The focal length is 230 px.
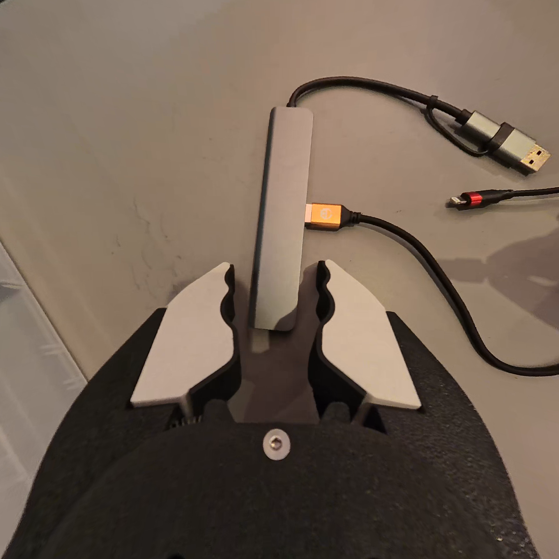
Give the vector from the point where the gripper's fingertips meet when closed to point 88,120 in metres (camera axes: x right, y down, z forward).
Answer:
(-0.128, -0.099, 0.014)

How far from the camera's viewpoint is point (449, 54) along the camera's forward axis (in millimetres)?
159

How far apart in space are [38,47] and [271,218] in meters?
0.208

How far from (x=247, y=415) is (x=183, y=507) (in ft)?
0.343

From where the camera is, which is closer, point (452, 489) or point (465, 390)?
point (452, 489)

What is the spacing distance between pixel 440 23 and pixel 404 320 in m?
0.205

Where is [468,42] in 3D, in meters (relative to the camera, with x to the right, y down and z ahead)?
(0.129, -0.161, 0.159)

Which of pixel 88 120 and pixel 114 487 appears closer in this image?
pixel 114 487

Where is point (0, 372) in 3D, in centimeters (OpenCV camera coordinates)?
(-12.5, 4.2, 10.5)

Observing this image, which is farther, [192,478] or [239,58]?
[239,58]

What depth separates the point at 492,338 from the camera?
5.48 inches

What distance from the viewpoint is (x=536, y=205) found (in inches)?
5.79

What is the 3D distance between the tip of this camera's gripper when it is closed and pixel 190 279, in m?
0.055

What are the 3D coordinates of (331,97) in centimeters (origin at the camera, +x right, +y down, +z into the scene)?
(3.5, -12.2, 15.7)

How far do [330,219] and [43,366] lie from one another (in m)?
0.176

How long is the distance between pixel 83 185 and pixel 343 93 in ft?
0.601

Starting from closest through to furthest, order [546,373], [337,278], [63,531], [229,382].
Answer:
[63,531]
[229,382]
[337,278]
[546,373]

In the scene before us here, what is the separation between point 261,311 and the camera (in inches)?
5.29

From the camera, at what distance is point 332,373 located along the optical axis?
0.068m

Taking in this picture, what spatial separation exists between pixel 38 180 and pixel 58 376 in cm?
12.7

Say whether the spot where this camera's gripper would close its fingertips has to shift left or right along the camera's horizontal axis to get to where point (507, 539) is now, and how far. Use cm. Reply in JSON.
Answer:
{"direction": "right", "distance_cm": 4.1}

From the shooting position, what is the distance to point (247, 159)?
0.505 ft

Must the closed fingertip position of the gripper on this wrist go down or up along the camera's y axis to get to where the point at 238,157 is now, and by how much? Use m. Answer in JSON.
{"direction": "up", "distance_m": 0.072}

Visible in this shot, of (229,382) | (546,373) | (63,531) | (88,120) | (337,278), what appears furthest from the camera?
(88,120)

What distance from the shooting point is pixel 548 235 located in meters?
0.145

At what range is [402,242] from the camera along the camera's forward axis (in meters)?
0.147

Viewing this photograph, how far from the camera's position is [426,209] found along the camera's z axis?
0.487ft
